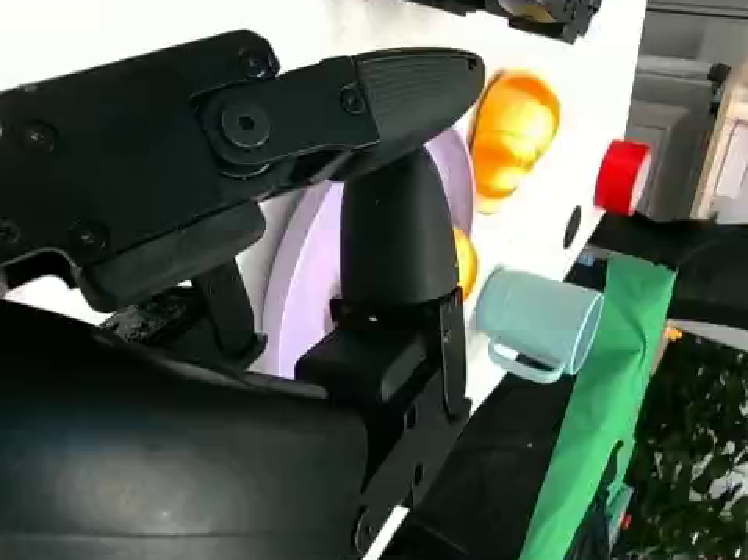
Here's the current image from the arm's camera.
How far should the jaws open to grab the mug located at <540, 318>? Approximately 115 mm.
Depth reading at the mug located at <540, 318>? Depth: 533 mm.
